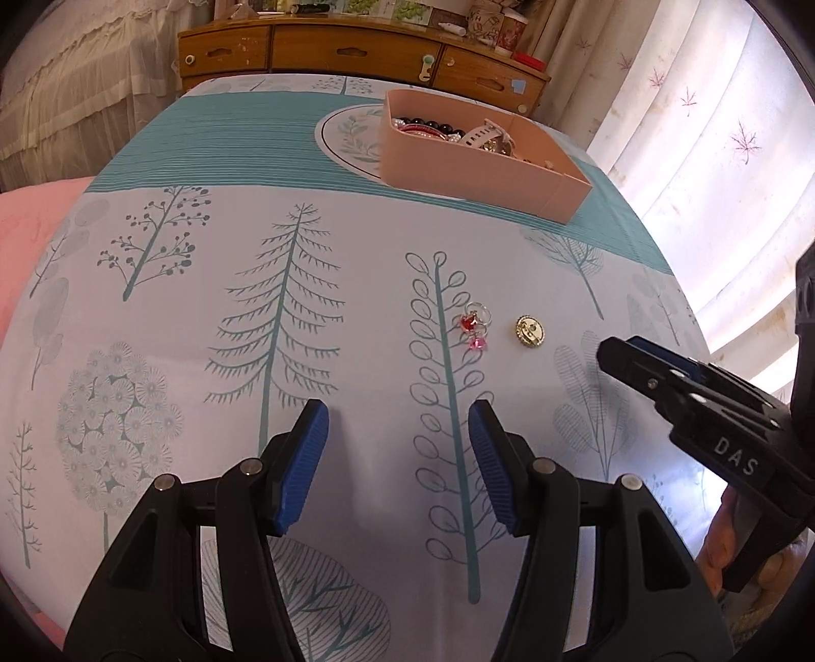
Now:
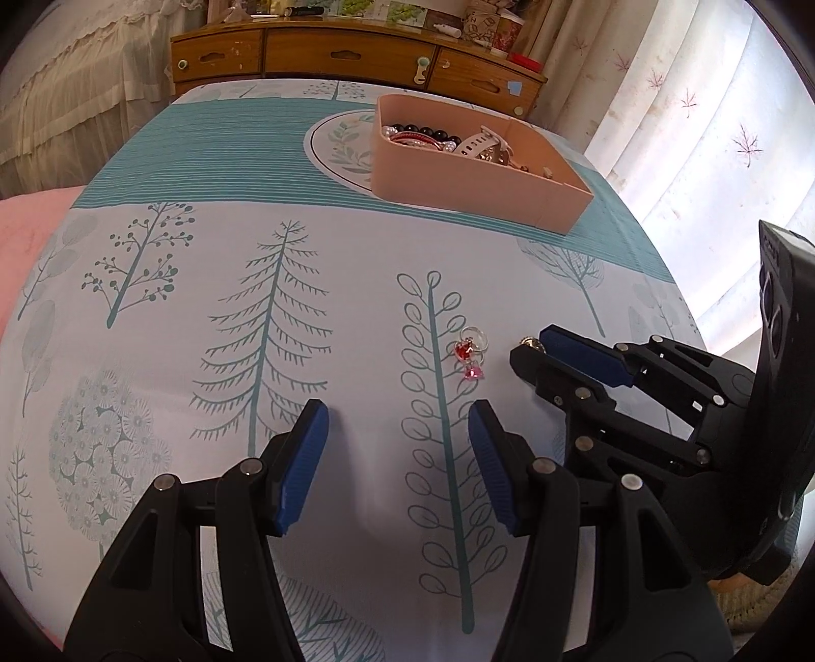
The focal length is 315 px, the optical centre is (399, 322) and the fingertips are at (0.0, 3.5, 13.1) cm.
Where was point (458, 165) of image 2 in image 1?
[463, 155]
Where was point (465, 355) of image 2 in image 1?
[469, 326]
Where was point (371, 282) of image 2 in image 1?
[381, 260]
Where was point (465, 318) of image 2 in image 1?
[470, 294]
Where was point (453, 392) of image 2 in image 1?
[459, 361]
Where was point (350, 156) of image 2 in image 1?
[359, 147]
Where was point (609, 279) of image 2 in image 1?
[608, 268]
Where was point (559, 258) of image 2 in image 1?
[559, 245]
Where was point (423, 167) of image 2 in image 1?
[429, 156]
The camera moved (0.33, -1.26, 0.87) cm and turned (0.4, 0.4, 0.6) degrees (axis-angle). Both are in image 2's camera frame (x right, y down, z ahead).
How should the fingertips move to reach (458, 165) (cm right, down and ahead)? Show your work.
Match in image 1: (463, 155)
Lens distortion: too large to triangulate
Depth ≈ 18.4 cm
Right of the camera ≈ 3.8 cm
Down from the camera ≈ -10.2 cm
Offset = (right, down, depth) − fingertips = (3.8, -10.2, 18.4) − (0.0, 3.5, 13.1) = (3.8, -13.7, 5.3) cm
Would the fingertips close on that exact spot? no
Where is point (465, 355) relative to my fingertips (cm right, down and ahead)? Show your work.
Match in image 1: (469, 326)
Lens distortion: small
With the camera's turn undone = (469, 326) rotated by (-0.4, -0.4, -0.6) degrees = (467, 327)
Shift in y = 327 − 355 = -28 px
Pixels from centre = 327 − 322 = 5 px
Depth = (focal length × move down − pixels from centre × move ahead) ÷ shift = (315 × (-1.26) − 5 × 0.87) ÷ (-28) = (-396.9 − 4.35) ÷ (-28) = -401.25 ÷ (-28) = 14.3 cm
Right of the camera = (x − centre x) × depth ÷ focal length = (465 − 399) × 14.3 ÷ 315 = 3.0 cm
Down from the camera = (y − centre y) × depth ÷ focal length = (355 − 322) × 14.3 ÷ 315 = 1.5 cm
Offset = (right, down, depth) − fingertips = (3.0, 1.5, 14.3) − (0.0, 3.5, 13.1) = (3.0, -2.0, 1.2) cm
Would the fingertips close on that exact spot? no
